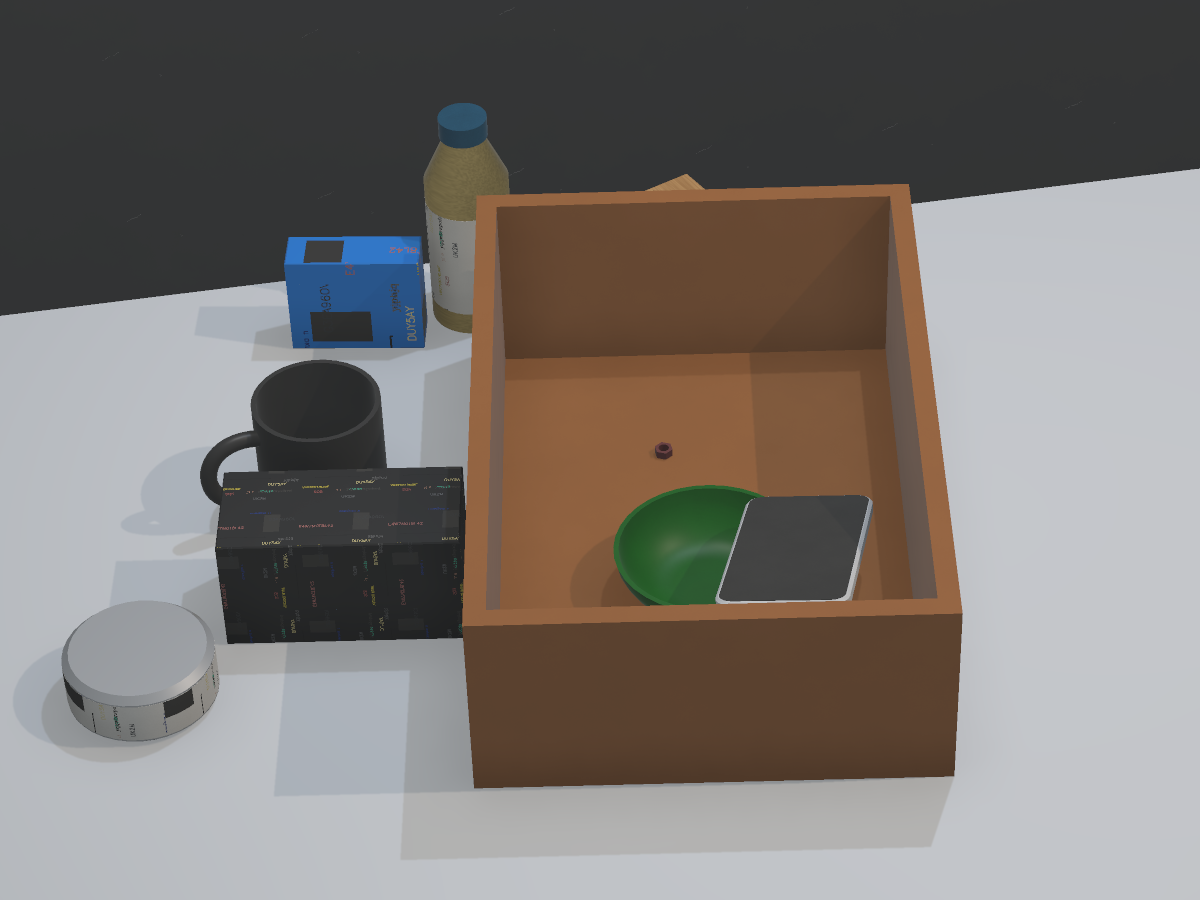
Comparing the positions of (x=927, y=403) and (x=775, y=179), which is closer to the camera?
(x=927, y=403)

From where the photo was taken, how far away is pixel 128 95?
99.69 inches

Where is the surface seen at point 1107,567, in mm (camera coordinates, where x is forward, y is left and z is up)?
(2034, -292, -68)

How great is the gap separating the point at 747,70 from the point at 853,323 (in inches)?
18.86

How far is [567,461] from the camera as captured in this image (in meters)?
2.12

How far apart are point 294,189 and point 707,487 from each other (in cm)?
66.9

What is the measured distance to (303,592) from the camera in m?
1.98

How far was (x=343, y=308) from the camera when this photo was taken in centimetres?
218.8

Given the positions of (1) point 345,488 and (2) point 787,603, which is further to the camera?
(1) point 345,488

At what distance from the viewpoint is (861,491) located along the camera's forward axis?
6.846ft

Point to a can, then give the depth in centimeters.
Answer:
(140, 671), 194.0 centimeters

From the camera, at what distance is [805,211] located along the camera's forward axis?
212.0 centimetres

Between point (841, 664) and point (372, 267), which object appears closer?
point (841, 664)

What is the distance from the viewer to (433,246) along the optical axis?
2188 millimetres

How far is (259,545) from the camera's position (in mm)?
1959

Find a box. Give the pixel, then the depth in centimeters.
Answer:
[356,292], 218.0 centimeters

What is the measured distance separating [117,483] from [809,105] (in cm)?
73.9

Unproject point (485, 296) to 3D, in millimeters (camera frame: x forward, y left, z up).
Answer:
(2050, 66, 89)

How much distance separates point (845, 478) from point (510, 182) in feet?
2.03
